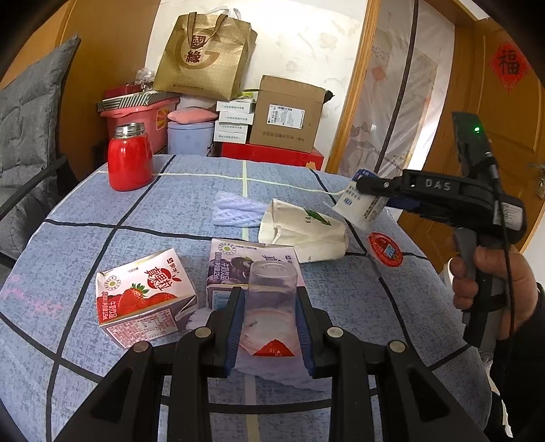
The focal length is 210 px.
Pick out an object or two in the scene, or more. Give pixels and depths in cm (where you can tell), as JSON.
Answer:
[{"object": "bag", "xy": [302, 231], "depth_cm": 20.7}, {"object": "clear cup", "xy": [270, 299]}]

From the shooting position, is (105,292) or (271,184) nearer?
(105,292)

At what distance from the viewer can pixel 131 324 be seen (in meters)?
0.10

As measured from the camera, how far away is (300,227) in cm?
20.6

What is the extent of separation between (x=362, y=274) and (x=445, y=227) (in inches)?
44.42

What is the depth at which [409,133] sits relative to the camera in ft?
3.44

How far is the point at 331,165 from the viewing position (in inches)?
37.08

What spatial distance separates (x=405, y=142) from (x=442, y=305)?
1.35 metres

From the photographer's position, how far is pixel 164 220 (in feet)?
0.76

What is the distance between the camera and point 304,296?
0.353ft

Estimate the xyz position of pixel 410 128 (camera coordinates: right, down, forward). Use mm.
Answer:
(937, -735, 1025)

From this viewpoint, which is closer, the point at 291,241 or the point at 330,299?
the point at 330,299

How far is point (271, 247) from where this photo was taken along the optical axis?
178 millimetres

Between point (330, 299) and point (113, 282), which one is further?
point (330, 299)

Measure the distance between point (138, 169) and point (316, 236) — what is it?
0.28 meters

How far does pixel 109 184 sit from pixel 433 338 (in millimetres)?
510

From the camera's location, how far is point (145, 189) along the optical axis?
0.922ft

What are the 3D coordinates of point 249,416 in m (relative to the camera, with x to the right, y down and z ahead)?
(-0.013, 0.112, 0.095)
